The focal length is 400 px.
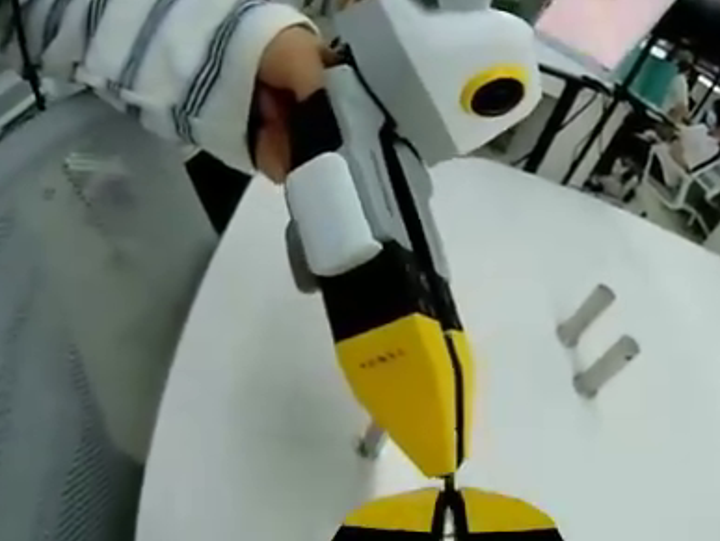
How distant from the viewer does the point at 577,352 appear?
1.009ft

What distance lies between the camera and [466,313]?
0.315 metres

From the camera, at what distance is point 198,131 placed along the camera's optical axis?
0.172 m

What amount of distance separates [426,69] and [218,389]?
0.679ft

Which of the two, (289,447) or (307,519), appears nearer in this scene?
(307,519)

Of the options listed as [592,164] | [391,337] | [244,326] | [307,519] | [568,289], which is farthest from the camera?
[592,164]

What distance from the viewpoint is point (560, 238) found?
438 mm

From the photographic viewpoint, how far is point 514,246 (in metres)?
0.402

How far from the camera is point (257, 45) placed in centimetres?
14.4

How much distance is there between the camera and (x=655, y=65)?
1.236 meters

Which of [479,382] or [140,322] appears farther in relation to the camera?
[479,382]

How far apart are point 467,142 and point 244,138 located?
0.323 feet

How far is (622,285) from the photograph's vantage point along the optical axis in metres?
0.403

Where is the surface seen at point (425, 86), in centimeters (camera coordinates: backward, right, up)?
(-12.7, 2.0, 6.5)

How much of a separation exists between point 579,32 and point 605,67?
0.441 ft

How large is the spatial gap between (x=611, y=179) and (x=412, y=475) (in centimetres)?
254.2

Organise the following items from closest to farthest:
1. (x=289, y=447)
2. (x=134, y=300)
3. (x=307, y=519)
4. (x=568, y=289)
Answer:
1. (x=307, y=519)
2. (x=289, y=447)
3. (x=134, y=300)
4. (x=568, y=289)

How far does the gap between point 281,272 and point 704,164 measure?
2.435 m

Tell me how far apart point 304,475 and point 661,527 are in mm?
273

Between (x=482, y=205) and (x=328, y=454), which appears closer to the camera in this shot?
(x=328, y=454)

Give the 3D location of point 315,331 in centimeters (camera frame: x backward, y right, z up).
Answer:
(-27.3, -3.2, -4.2)

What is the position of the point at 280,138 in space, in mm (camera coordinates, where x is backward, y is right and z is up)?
(-160, -35, 56)

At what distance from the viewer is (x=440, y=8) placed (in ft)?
0.386
